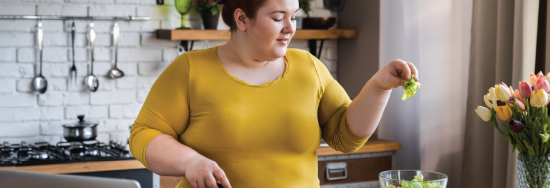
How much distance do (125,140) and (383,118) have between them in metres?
1.46

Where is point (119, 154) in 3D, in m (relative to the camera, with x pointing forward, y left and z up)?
(2.11, 0.72, -0.28)

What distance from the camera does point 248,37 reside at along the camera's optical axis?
1121mm

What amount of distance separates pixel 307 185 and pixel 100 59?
67.8 inches

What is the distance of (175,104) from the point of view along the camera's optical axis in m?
1.08

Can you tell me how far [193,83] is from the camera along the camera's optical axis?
3.60ft

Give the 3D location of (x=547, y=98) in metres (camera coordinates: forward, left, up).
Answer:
(0.92, -0.55, -0.01)

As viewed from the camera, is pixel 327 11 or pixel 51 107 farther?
pixel 327 11

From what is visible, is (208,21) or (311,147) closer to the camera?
(311,147)

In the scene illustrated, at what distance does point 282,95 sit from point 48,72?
1.75m

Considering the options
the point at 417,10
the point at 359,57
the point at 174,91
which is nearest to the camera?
the point at 174,91

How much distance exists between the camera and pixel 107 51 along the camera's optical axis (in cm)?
249

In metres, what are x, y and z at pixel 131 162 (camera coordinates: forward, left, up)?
(2.01, 0.63, -0.30)

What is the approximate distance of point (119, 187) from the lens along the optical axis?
688 millimetres

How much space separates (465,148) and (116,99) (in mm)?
1803

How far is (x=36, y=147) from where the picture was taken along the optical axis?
2.22 metres

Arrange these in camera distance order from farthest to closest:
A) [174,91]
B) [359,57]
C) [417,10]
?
1. [359,57]
2. [417,10]
3. [174,91]

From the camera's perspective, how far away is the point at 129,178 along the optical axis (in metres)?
2.02

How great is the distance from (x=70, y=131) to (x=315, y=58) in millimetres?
1501

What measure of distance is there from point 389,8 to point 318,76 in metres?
1.43

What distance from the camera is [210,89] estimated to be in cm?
110

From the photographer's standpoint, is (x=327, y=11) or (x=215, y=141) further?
(x=327, y=11)

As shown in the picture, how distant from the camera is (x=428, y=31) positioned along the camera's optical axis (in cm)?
227
